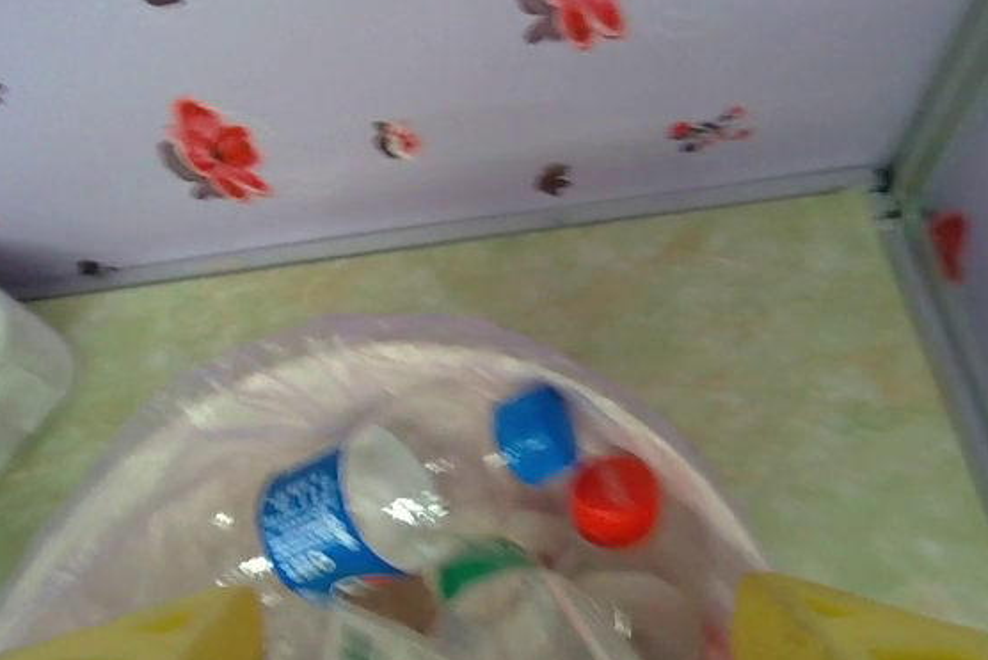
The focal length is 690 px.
The blue cap at pixel x=535, y=434 or the blue-labelled bottle at pixel x=338, y=522: which is wider in real life?
[a] the blue-labelled bottle
[b] the blue cap
a
I need the red cap at pixel x=615, y=499 at the blue-labelled bottle at pixel x=338, y=522. Do I move it left or right in the picture?
[a] right
[b] left
b
To get to the blue-labelled bottle at pixel x=338, y=522 in this view, which way must the blue cap at pixel x=535, y=434 slide, left or right?
[a] right
[b] left
b
is a 0.01 metres opening between the fingers too small for the red cap at pixel x=615, y=499?
[a] Yes
[b] No
a
